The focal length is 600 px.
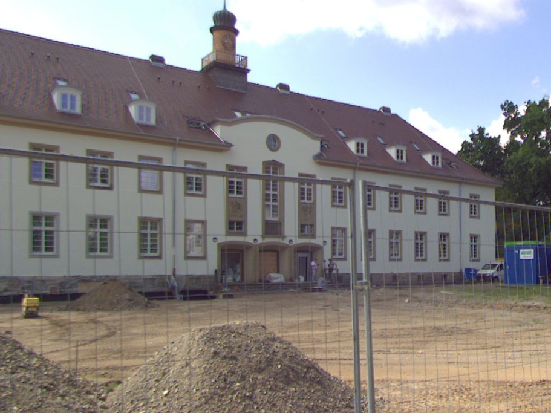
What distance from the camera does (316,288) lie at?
41.7 m

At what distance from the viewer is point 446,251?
174ft

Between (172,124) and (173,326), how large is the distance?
2286cm

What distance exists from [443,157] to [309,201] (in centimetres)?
1798

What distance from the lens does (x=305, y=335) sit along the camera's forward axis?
17236mm

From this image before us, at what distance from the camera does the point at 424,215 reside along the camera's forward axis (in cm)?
5148

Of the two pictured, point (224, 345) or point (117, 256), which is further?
point (117, 256)

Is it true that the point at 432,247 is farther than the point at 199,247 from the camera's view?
Yes

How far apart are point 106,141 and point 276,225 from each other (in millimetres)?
12525

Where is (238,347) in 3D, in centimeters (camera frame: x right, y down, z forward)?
(-42, 158, 704)

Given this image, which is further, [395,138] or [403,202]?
[395,138]

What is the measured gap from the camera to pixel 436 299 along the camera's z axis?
104 ft

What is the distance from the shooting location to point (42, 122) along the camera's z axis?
3638 cm

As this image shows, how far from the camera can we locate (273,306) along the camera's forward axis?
98.3ft

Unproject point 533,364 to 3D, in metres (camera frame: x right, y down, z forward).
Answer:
(5.06, 2.99, 11.03)

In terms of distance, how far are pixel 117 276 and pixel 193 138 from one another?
966 centimetres

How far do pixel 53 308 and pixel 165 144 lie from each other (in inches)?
536

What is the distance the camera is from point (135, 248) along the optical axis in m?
38.7

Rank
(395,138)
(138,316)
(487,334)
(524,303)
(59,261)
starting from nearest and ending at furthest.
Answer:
(487,334)
(138,316)
(524,303)
(59,261)
(395,138)

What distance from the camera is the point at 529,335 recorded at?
16.1 meters

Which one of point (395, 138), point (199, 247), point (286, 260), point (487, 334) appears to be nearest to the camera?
point (487, 334)

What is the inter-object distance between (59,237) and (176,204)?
712 centimetres

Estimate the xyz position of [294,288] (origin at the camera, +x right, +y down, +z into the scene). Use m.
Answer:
(1.40, 5.52, 41.86)
